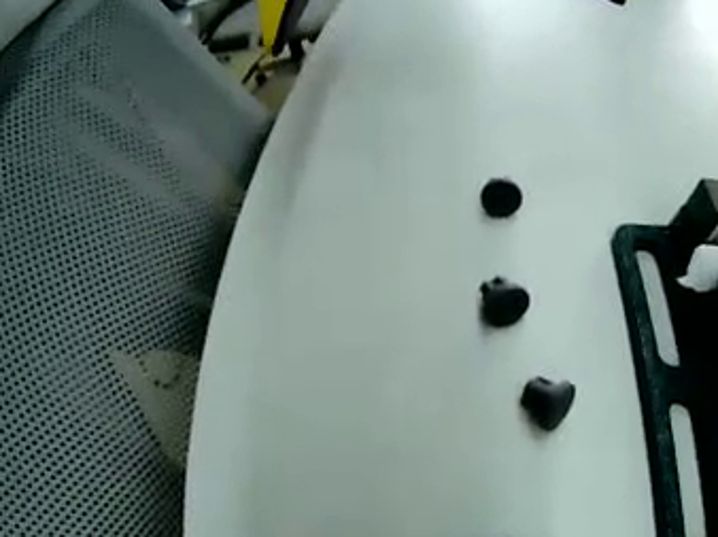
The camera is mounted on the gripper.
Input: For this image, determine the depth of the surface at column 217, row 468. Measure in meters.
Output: 0.162 metres
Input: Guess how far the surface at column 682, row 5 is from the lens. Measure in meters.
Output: 0.323 metres
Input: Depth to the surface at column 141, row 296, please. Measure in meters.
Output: 0.203 metres
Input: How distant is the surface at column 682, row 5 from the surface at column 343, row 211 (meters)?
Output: 0.422 metres
